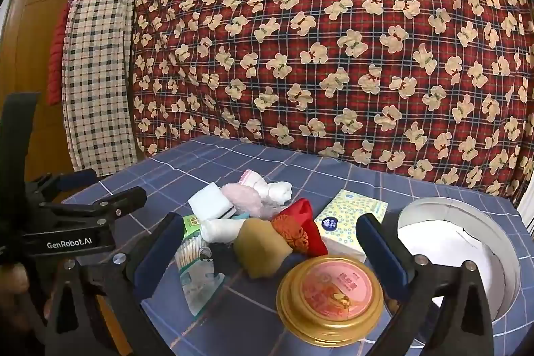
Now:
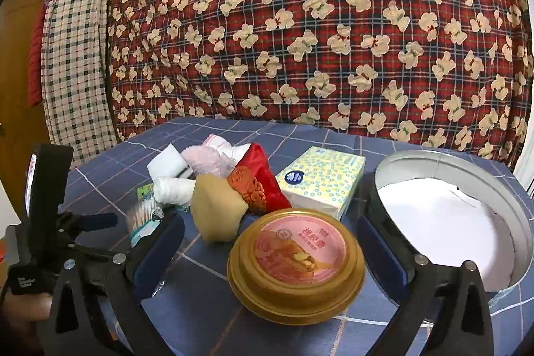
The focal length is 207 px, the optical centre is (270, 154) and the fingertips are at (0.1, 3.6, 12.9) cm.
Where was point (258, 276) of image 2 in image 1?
[308, 312]
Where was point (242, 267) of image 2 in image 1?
[294, 305]
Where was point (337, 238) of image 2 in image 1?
[365, 281]
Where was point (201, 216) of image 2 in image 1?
[249, 256]
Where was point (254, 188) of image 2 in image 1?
[299, 236]
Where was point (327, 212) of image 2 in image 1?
[356, 257]
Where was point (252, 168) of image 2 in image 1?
[299, 219]
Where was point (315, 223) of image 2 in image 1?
[349, 268]
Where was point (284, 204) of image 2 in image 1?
[323, 249]
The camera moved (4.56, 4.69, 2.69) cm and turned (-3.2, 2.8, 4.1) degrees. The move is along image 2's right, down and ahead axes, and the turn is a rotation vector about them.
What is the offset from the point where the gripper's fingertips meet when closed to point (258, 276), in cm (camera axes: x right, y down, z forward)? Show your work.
In image 1: (308, 312)
Lens distortion: too large to triangulate
Depth by eye ~ 12.9 cm
Right of the camera ~ -0.8 cm
Down from the camera ~ 8.7 cm
Offset = (right, down, depth) - fingertips = (-0.8, 8.7, 12.9) - (0.1, 3.6, 12.9) = (-0.9, 5.1, 0.0) cm
Would the fingertips close on that exact spot? no
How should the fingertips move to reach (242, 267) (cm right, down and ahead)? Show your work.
In image 1: (294, 305)
Lens distortion: too large to triangulate
Depth by eye ~ 14.1 cm
Right of the camera ~ -2.1 cm
Down from the camera ~ 8.7 cm
Offset = (right, down, depth) - fingertips = (-2.1, 8.7, 14.1) - (0.1, 3.6, 12.9) = (-2.2, 5.1, 1.2) cm
Would the fingertips close on that exact spot? no
